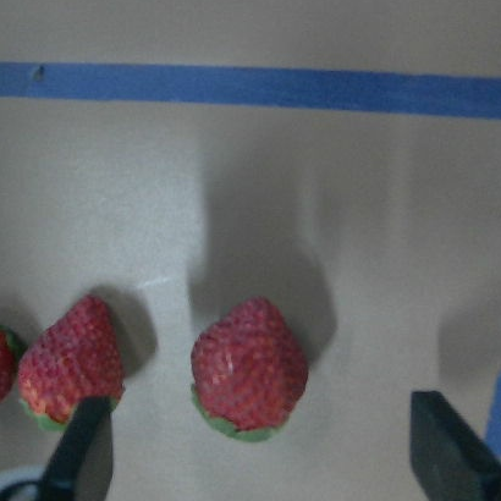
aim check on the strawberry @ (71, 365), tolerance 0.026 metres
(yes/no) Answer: No.
